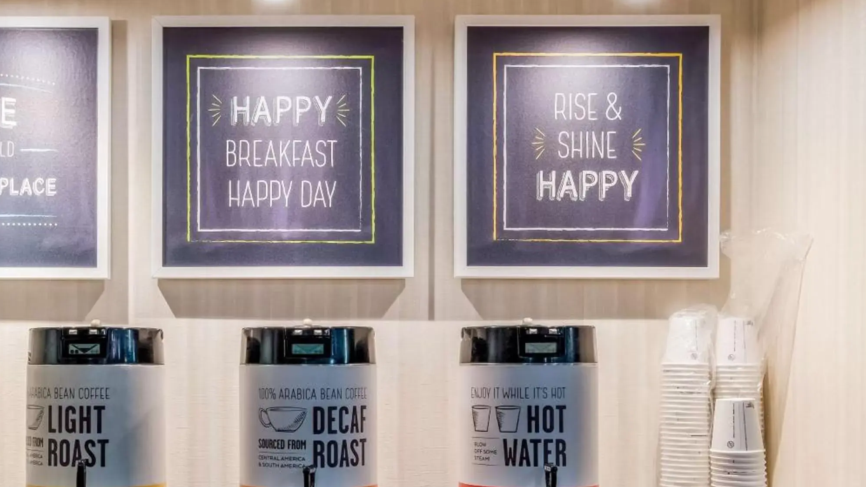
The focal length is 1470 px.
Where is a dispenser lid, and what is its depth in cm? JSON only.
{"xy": [309, 344], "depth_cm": 219.0}
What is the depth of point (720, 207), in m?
2.63
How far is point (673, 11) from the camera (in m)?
2.62
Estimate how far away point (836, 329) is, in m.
2.32
